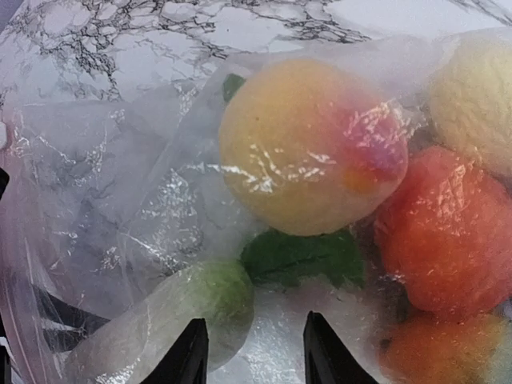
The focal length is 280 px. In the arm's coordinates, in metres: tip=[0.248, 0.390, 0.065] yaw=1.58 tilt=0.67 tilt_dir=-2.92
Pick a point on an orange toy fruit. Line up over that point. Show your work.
Orange toy fruit: pixel (443, 228)
Spot straight below the gripper: (269, 299)
Offset right in the image: about 0.067 m
Offset up in the image: about 0.033 m
Image right, in the arm's axes = (cos(yaw), sin(yaw)) = (cos(1.58), sin(1.58)) = (-0.009, 1.000)
Image up, in the arm's axes = (-sin(yaw), cos(yaw)) = (-1.000, -0.009)
Move = offset right * image right + offset up * image up = 0.067 * (-0.009, 1.000) + 0.033 * (-1.000, -0.009) = (-0.034, 0.067) m
Target = tip + move = (0.248, 0.390) + (-0.034, 0.067) = (0.214, 0.457) m
Length of the move = sqrt((-0.034)^2 + 0.067^2) = 0.075 m
Lined up before the move (within 0.02 m)? 0.075 >= 0.02, so no
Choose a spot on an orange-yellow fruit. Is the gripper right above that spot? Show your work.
Orange-yellow fruit: pixel (314, 147)
Spot straight below the gripper: (269, 299)
Offset right in the image: about 0.021 m
Offset up in the image: about 0.061 m
Image right, in the arm's axes = (cos(yaw), sin(yaw)) = (cos(1.58), sin(1.58)) = (-0.009, 1.000)
Image up, in the arm's axes = (-sin(yaw), cos(yaw)) = (-1.000, -0.009)
Move = offset right * image right + offset up * image up = 0.021 * (-0.009, 1.000) + 0.061 * (-1.000, -0.009) = (-0.061, 0.020) m
Target = tip + move = (0.248, 0.390) + (-0.061, 0.020) = (0.187, 0.410) m
Length of the move = sqrt((-0.061)^2 + 0.020^2) = 0.064 m
Lined up (within 0.02 m)? 0.064 >= 0.02, so no
